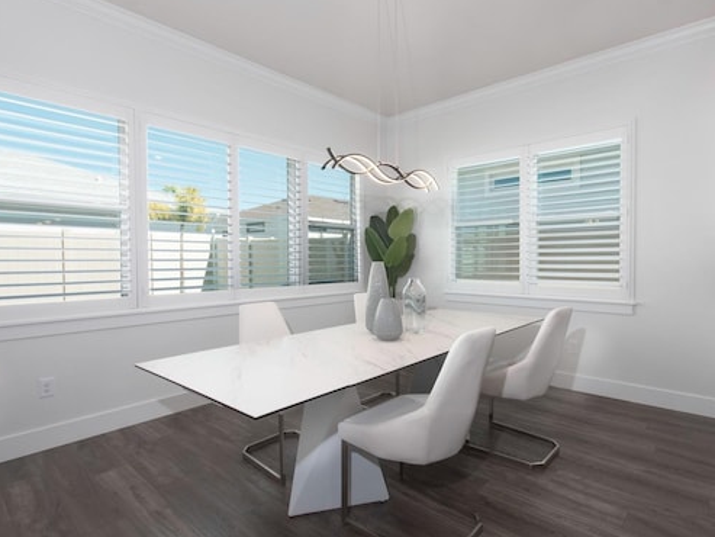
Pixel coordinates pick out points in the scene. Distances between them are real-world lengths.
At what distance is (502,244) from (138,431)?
3.63 m

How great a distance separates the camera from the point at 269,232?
13.4ft

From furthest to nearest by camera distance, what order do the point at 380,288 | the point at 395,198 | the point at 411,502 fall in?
the point at 395,198 → the point at 380,288 → the point at 411,502

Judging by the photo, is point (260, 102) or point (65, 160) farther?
point (260, 102)

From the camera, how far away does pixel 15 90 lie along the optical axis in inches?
105

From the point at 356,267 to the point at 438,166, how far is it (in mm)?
1573

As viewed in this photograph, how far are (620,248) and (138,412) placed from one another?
4.15 meters

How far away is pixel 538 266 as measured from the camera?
3912mm

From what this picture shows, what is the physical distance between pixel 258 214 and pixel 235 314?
100 centimetres

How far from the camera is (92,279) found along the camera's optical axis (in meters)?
2.97

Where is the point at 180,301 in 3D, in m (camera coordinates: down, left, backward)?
(0.27, 1.45, -3.42)

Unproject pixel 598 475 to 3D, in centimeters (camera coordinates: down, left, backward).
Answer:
(119, -139, -226)

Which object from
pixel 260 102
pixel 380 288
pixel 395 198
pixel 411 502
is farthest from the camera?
pixel 395 198

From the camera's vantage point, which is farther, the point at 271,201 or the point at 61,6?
the point at 271,201

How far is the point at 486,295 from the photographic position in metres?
4.27

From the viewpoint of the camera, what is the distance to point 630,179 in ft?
10.9

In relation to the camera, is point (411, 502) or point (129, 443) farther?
point (129, 443)

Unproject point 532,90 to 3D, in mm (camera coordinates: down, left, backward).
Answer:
(-1768, -1751, -3920)

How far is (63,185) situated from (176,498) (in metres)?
2.16

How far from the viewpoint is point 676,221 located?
123 inches

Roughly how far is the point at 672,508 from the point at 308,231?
3.64m

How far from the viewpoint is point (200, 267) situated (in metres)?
3.54

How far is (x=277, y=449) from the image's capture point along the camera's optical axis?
8.83 ft
